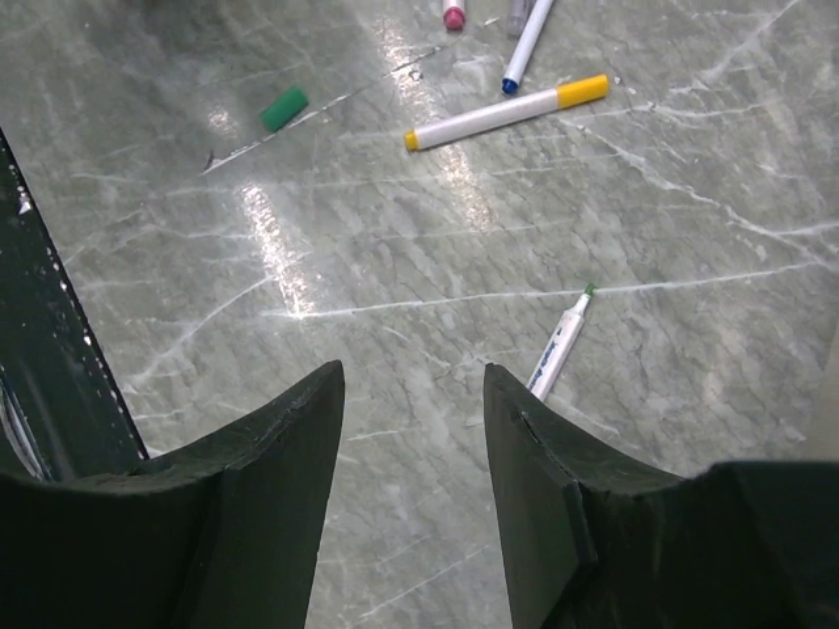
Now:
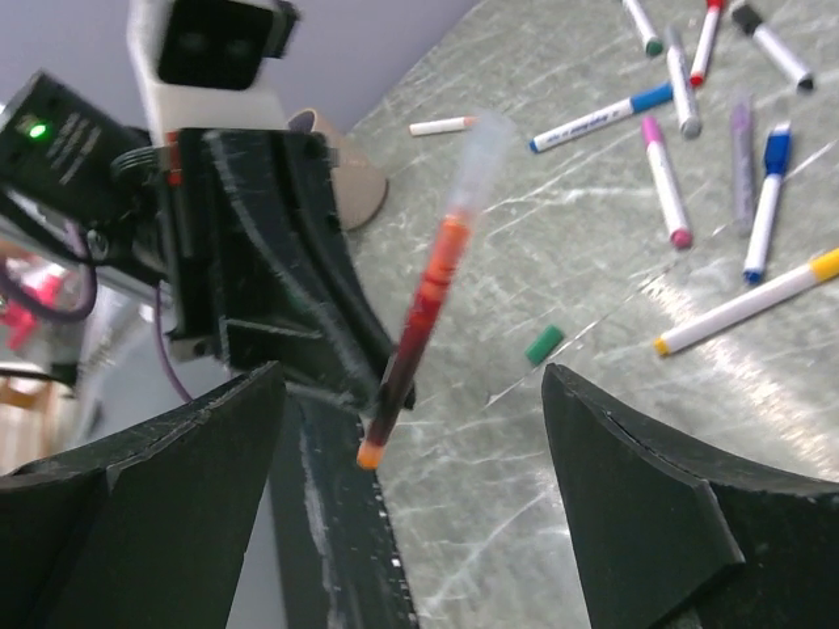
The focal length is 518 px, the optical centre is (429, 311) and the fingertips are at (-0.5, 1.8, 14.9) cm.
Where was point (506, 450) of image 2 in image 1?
[230, 226]
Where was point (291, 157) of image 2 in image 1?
out of view
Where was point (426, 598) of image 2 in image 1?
[131, 375]
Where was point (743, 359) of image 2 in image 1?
[480, 169]
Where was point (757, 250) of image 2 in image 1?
[518, 60]
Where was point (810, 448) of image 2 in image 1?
[510, 259]
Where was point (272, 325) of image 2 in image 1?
out of view
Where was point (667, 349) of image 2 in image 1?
[417, 145]
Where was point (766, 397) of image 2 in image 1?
[491, 209]
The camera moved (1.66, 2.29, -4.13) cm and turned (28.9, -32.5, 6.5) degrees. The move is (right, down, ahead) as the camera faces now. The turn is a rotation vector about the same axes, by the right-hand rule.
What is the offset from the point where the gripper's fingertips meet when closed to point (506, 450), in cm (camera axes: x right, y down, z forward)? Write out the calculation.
Same point in image 1: (230, 226)
Lens distortion: small
Without the rotation = (230, 226) rotated by (-28.9, 32.5, -6.5) degrees = (545, 506)
Disparity in y = 506 - 450 = 56 px
Pixels from centre = 506 - 311 = 195 px
Depth = (focal length * move down - pixels from centre * move ahead) / disparity = (518 * 2.29 - 195 * (-4.13)) / 56 = (1186.22 - (-805.35)) / 56 = 1991.57 / 56 = 35.6 cm
Right of the camera = (x - centre x) * depth / focal length = (506 - 429) * 35.6 / 518 = 5.3 cm
Down from the camera = (y - centre y) * depth / focal length = (450 - 311) * 35.6 / 518 = 9.6 cm
Offset = (right, down, depth) - fingertips = (5.3, 9.6, 35.6) - (-0.5, 1.8, 14.9) = (5.8, 7.8, 20.7) cm
Between the fingers? no
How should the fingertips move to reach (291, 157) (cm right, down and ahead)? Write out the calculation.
Same point in image 1: out of view, so can't triangulate
Depth by eye ≈ 20.8 cm
Right of the camera = (x - centre x) * depth / focal length = (291 - 429) * 20.8 / 518 = -5.5 cm
Down from the camera = (y - centre y) * depth / focal length = (157 - 311) * 20.8 / 518 = -6.2 cm
Offset = (right, down, depth) - fingertips = (-5.5, -6.2, 20.8) - (-0.5, 1.8, 14.9) = (-5.0, -8.0, 5.9) cm
Between the fingers? no
